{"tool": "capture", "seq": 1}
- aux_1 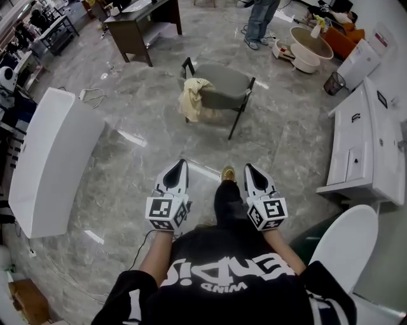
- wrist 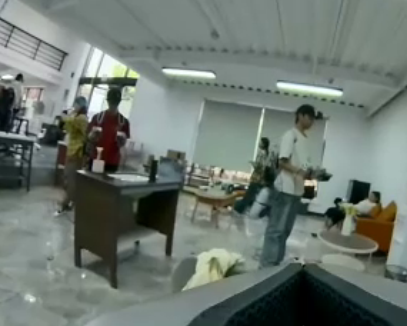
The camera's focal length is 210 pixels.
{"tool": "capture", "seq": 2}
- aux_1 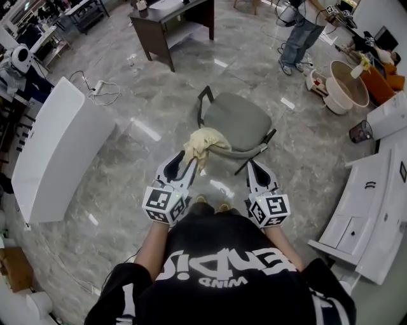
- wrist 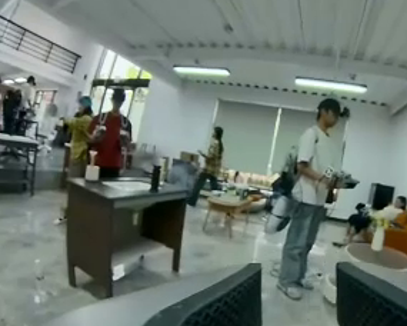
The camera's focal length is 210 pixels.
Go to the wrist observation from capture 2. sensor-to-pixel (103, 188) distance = 1.4 m
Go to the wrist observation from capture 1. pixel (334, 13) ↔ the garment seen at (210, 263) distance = 2.7 m
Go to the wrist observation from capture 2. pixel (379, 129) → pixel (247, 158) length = 3.0 m
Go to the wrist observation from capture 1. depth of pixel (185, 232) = 2.9 m
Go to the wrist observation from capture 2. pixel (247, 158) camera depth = 4.7 m
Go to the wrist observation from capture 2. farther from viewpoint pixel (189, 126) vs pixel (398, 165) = pixel (189, 126)
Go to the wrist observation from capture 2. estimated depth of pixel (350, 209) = 3.7 m
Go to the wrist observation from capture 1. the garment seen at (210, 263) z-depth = 0.5 m
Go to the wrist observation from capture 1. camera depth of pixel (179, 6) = 2.7 m
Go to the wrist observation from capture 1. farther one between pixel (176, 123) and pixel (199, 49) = pixel (176, 123)
